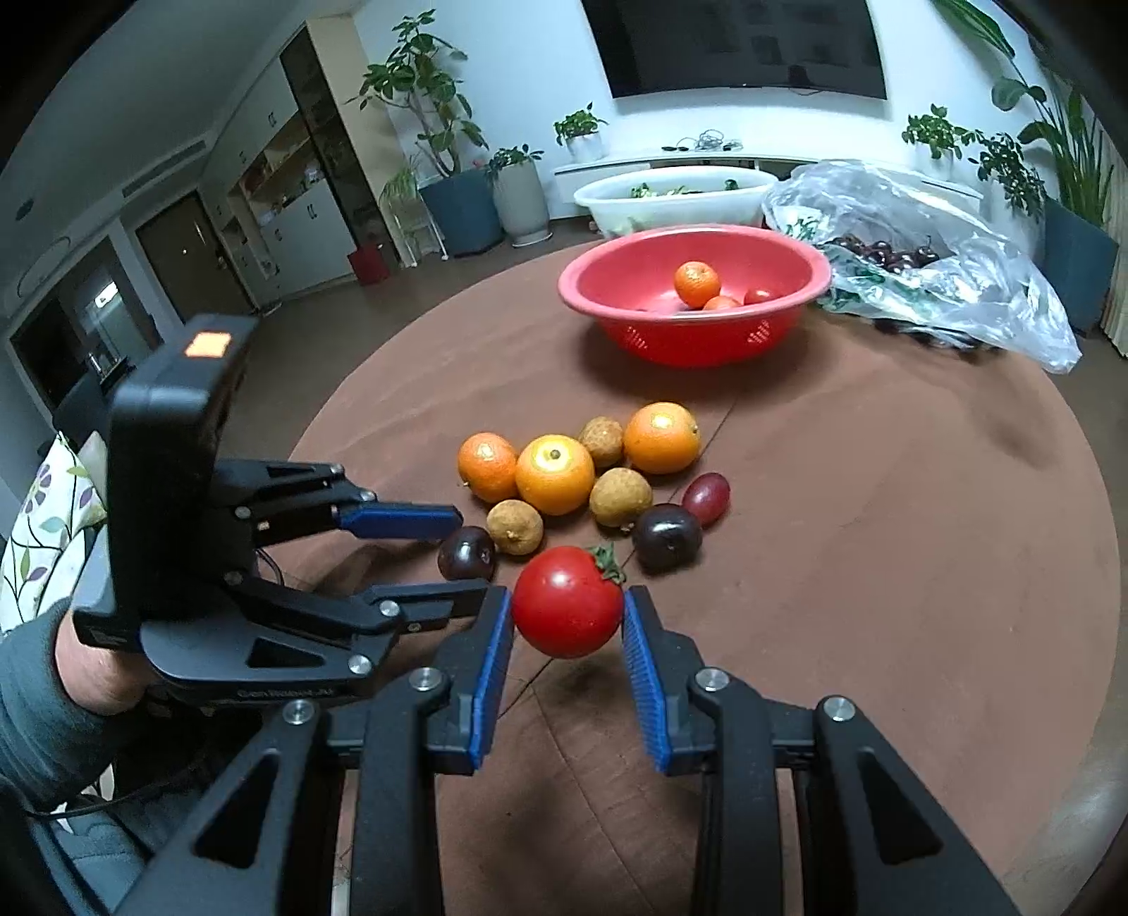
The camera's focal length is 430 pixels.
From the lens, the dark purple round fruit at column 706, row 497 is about 18.2 centimetres away.
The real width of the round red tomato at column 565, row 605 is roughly 3.0 centimetres.
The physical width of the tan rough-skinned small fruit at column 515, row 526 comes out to 2.5 centimetres.
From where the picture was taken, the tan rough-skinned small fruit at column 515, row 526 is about 18.9 centimetres away.
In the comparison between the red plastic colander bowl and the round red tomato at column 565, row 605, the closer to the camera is the round red tomato.
